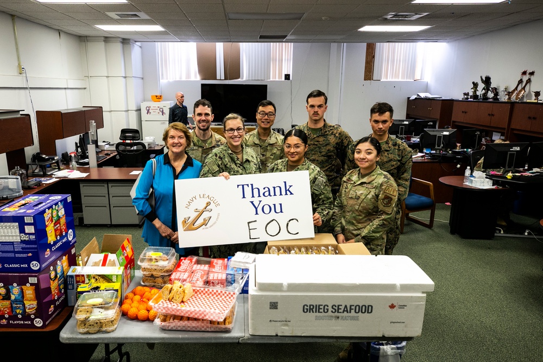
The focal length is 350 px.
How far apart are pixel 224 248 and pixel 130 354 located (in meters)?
1.01

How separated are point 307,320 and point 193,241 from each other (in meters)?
0.96

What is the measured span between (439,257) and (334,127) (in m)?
2.16

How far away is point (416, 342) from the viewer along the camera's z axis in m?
2.70

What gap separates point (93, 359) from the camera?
247cm

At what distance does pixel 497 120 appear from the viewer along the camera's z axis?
20.8ft

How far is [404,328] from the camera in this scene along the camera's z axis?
5.11 feet

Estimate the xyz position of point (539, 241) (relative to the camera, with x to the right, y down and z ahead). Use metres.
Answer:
(3.56, 0.80, 4.67)

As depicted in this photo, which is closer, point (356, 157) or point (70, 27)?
point (356, 157)

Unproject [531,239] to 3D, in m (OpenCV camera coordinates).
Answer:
(3.50, 0.79, 4.73)

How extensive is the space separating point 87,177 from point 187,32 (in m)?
3.83

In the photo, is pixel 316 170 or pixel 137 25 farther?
pixel 137 25

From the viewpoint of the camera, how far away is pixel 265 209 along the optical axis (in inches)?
88.3

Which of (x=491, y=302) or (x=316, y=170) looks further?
(x=491, y=302)

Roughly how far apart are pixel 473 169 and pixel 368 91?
536 cm

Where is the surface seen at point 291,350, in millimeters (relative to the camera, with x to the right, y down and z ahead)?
(151, 1257, 2605)

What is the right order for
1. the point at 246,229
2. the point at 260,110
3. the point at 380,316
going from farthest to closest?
the point at 260,110
the point at 246,229
the point at 380,316

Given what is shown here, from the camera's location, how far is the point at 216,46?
30.2ft

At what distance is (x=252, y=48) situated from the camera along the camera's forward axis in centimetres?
931

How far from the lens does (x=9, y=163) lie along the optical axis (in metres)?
4.50

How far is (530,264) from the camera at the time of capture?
4.01m

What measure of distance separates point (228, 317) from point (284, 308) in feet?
0.95

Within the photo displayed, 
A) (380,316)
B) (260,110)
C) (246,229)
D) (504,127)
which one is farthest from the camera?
(504,127)
